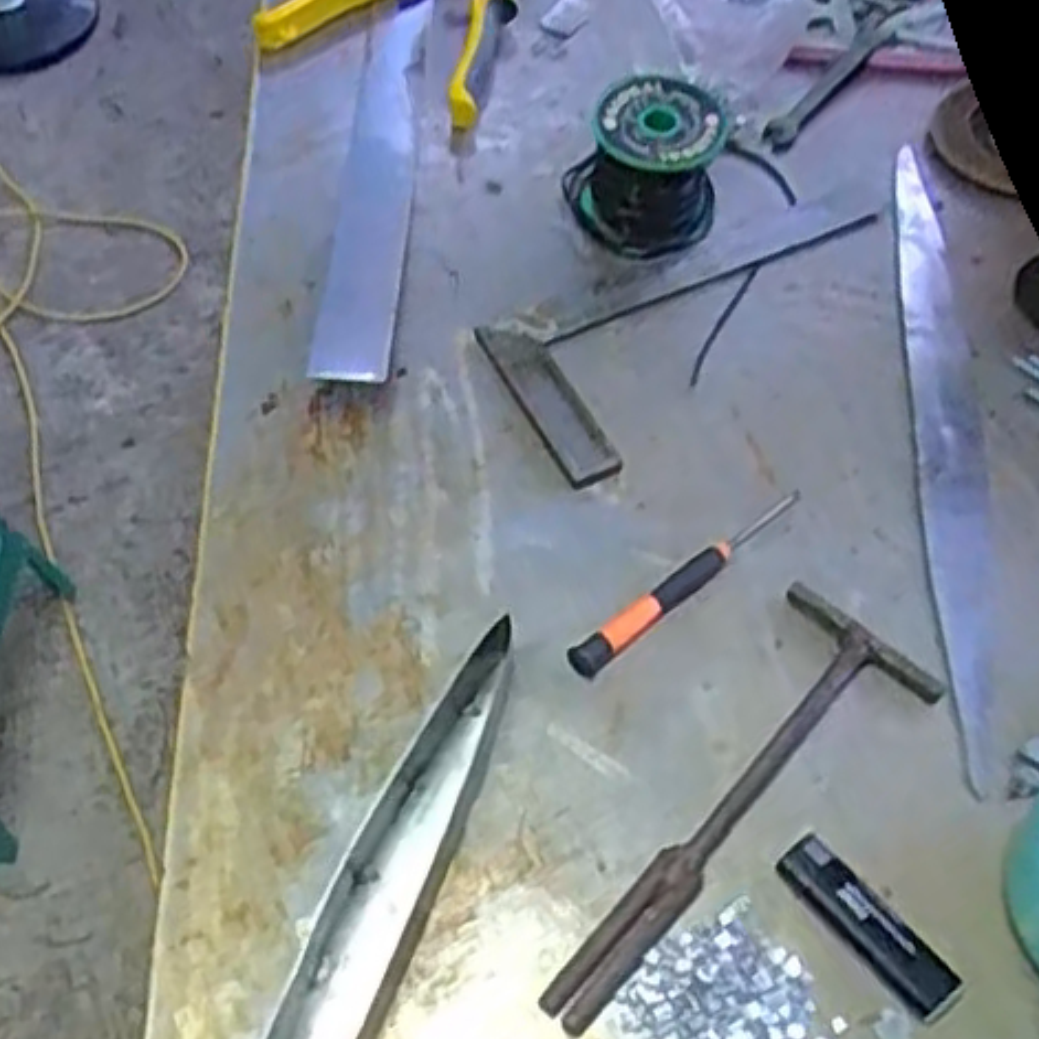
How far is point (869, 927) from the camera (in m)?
0.527
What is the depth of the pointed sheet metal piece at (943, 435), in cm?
67.4
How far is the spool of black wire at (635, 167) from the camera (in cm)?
72.5
